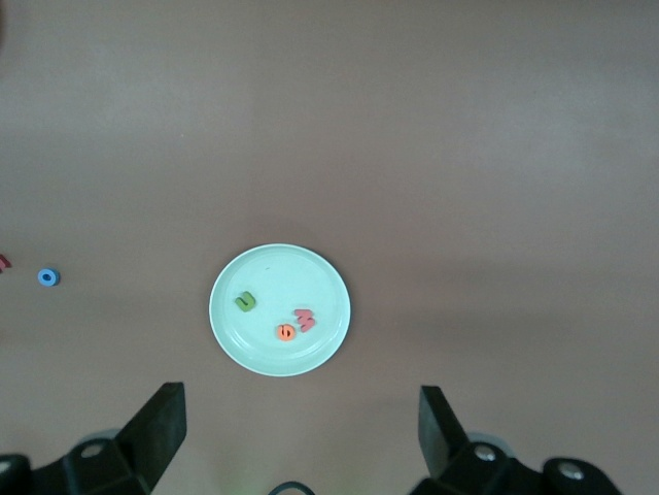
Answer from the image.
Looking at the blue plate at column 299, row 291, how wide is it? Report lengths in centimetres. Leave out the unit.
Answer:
19.6
